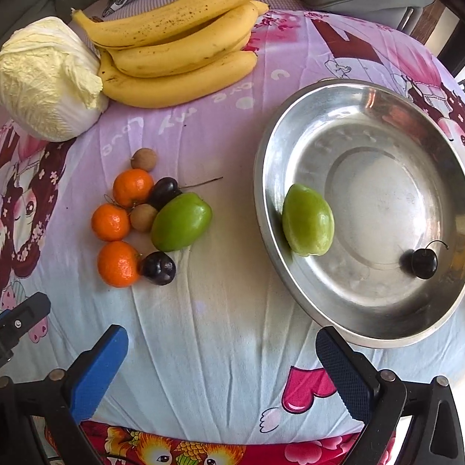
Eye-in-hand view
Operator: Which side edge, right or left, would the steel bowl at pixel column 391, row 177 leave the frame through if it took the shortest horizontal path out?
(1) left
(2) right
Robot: (2)
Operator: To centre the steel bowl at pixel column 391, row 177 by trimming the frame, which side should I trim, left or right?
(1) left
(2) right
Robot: (1)
